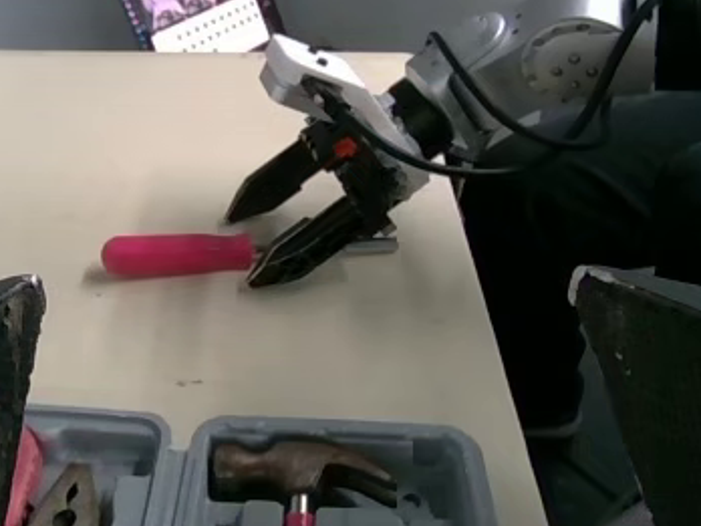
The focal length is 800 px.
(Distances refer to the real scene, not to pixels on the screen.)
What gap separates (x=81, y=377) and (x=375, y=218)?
17.3 cm

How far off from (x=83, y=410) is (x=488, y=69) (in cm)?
25.5

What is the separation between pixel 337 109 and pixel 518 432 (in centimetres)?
17.3

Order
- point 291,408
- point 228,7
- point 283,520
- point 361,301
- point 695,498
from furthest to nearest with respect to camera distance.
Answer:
point 228,7, point 361,301, point 291,408, point 283,520, point 695,498

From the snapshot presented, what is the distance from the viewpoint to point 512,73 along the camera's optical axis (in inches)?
15.97

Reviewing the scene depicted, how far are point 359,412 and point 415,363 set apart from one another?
1.75 inches

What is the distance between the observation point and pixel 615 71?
1.260ft

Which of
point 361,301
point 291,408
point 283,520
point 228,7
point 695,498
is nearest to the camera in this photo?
point 695,498

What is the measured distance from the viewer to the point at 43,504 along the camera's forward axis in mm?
290

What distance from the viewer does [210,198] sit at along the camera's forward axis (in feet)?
1.666

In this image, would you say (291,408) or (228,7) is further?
(228,7)

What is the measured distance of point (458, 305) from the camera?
43.7cm

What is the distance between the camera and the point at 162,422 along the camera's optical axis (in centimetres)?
32.7

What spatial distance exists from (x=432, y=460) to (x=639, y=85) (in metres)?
0.202

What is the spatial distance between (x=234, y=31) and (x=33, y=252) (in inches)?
28.33

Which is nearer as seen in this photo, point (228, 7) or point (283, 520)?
point (283, 520)

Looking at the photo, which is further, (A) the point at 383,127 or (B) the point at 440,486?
(A) the point at 383,127

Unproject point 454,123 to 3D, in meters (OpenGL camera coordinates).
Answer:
(0.053, 0.073, -0.422)

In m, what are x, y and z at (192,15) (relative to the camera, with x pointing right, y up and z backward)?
(-0.208, 0.328, -1.019)

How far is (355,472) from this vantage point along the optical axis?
31.6cm

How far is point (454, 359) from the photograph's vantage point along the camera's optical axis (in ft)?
1.320

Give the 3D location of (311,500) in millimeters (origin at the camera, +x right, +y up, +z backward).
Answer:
(-15, -90, -306)

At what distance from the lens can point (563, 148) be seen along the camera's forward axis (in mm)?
409
